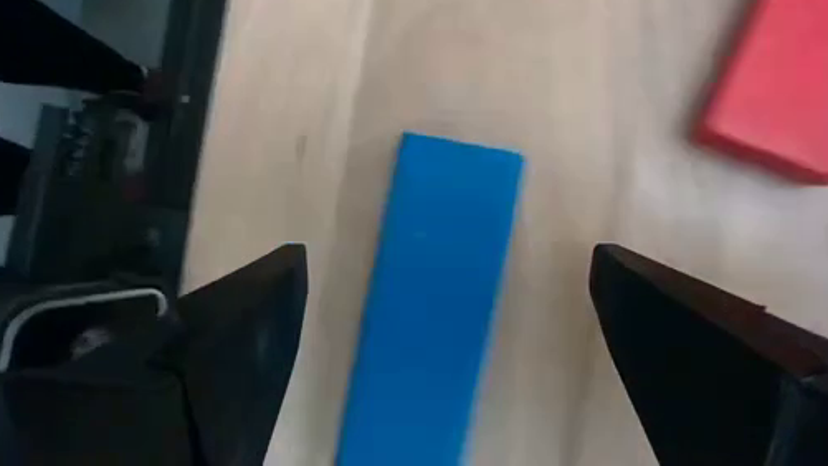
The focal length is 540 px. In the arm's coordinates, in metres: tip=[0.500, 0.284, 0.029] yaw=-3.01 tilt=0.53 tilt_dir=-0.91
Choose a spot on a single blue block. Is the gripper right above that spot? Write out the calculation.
Single blue block: pixel (433, 293)
Where the gripper would land: (460, 260)
Offset right in the image ~ -0.006 m
Offset up in the image ~ -0.007 m
Image right, in the arm's axes = (cos(yaw), sin(yaw)) = (cos(-3.01), sin(-3.01)) = (-0.991, -0.131)
Image up, in the arm's axes = (-sin(yaw), cos(yaw)) = (0.131, -0.991)
Move = offset right * image right + offset up * image up = -0.006 * (-0.991, -0.131) + (-0.007) * (0.131, -0.991) = (0.005, 0.008) m
New position = tip + move = (0.500, 0.284) + (0.005, 0.008) = (0.505, 0.292) m
Length of the move = sqrt(0.005**2 + 0.008**2) = 0.009 m
Lined up (within 0.02 m)? 0.009 < 0.02, so yes
